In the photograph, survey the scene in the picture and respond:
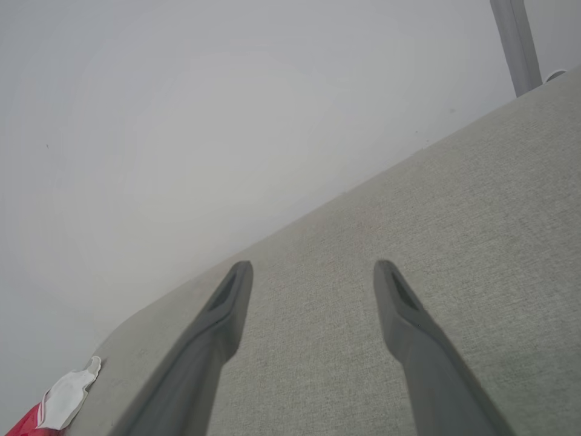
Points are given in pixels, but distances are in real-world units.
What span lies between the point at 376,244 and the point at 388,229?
2.1 centimetres

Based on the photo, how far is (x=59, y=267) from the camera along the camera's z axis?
821mm

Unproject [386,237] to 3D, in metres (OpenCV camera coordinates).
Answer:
(0.093, 0.019, 0.289)

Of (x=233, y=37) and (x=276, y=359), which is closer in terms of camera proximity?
(x=276, y=359)

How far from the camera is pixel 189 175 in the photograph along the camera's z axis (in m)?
0.636

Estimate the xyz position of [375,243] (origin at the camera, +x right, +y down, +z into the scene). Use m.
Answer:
(0.084, 0.025, 0.293)

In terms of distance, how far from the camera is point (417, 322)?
83mm

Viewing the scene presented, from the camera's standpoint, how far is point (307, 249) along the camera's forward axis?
0.365 meters

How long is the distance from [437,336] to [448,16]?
1.783 ft

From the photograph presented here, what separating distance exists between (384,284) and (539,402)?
0.123m

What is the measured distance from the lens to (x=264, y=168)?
614mm

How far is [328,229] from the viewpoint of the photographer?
1.211 feet

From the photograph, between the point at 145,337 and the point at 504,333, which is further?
the point at 145,337

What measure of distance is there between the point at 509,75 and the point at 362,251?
0.441 metres

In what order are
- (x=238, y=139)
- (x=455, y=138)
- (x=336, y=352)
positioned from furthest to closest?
(x=238, y=139), (x=455, y=138), (x=336, y=352)

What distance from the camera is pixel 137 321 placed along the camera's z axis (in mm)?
587

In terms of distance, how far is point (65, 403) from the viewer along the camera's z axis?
19.01 inches

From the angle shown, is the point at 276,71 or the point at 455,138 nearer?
the point at 455,138

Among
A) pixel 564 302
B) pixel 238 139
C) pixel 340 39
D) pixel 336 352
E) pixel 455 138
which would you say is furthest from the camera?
pixel 238 139

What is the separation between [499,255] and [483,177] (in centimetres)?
9.7

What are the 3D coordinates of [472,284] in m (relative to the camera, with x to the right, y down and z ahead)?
(0.125, 0.046, 0.200)

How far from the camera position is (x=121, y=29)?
501 millimetres

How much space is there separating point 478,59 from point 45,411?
0.898 meters
